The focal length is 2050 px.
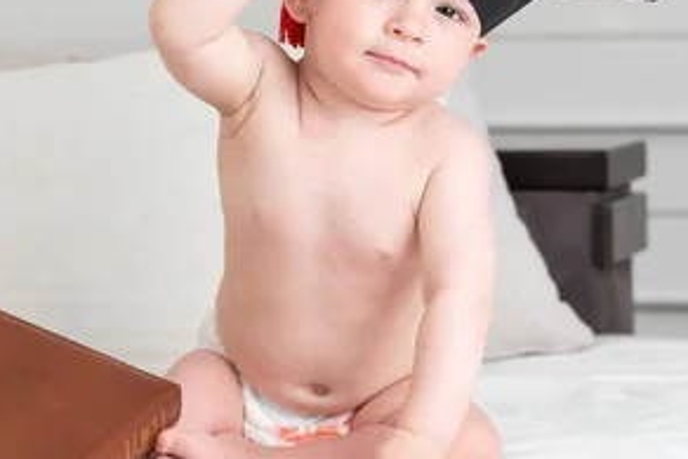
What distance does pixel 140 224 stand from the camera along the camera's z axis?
180 cm

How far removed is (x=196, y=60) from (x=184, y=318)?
19.5 inches

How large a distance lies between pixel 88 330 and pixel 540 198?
2.13ft

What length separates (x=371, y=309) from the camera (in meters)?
1.38

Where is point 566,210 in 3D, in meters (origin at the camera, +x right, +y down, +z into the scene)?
(0.24, -0.02, 2.21)

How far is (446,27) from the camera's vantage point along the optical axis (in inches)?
52.4

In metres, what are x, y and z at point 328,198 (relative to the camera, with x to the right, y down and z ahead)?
(-0.01, -0.02, 1.35)

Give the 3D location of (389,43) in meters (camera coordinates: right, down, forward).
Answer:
(0.03, -0.12, 1.32)

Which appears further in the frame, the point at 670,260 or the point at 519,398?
the point at 670,260

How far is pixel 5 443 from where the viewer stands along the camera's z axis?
1.19 meters

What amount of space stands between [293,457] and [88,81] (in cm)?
66

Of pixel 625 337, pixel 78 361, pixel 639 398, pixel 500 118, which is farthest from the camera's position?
pixel 500 118

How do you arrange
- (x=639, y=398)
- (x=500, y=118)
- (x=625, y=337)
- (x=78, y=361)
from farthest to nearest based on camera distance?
1. (x=500, y=118)
2. (x=625, y=337)
3. (x=639, y=398)
4. (x=78, y=361)

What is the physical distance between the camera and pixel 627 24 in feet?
10.4

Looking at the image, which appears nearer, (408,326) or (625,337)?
(408,326)

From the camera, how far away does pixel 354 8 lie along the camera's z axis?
1319 millimetres

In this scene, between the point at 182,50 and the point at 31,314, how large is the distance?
504 millimetres

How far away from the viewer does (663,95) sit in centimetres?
320

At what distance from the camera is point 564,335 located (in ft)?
6.58

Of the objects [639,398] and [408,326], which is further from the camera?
[639,398]

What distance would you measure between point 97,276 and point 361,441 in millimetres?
496

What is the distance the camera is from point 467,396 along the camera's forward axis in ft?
4.28

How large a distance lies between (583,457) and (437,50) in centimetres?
31
